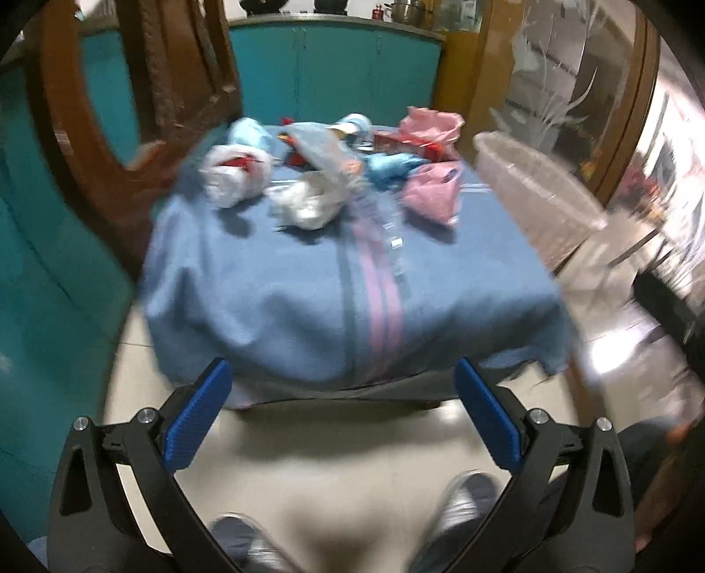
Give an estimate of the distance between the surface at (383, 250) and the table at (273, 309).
0.110 m
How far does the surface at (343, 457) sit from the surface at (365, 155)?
0.543 m
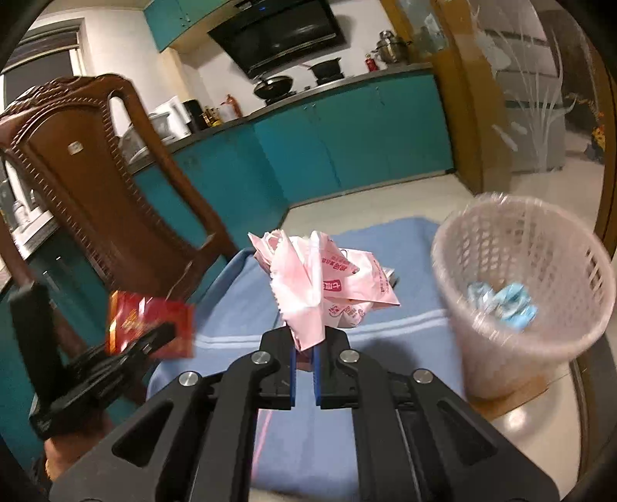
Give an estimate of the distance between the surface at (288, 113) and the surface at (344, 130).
0.386 m
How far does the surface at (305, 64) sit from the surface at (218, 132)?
1.056 m
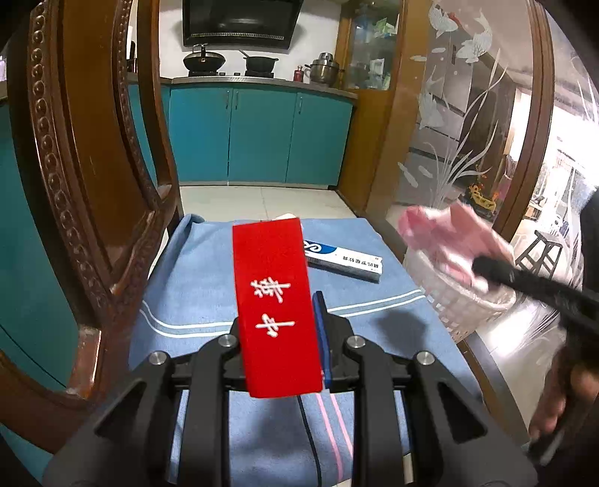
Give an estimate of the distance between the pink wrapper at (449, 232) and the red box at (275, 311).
0.161 m
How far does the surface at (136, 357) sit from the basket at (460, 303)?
0.428 m
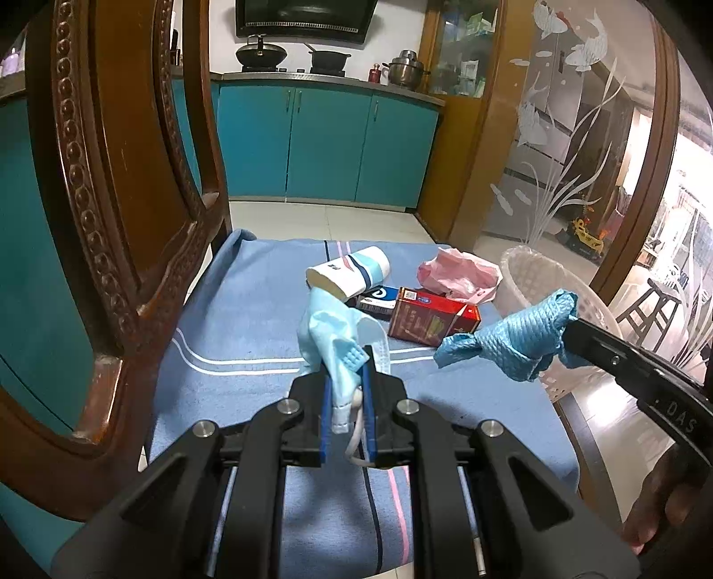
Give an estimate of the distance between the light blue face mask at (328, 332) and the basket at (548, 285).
0.542 m
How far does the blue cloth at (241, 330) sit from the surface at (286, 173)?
1.405 m
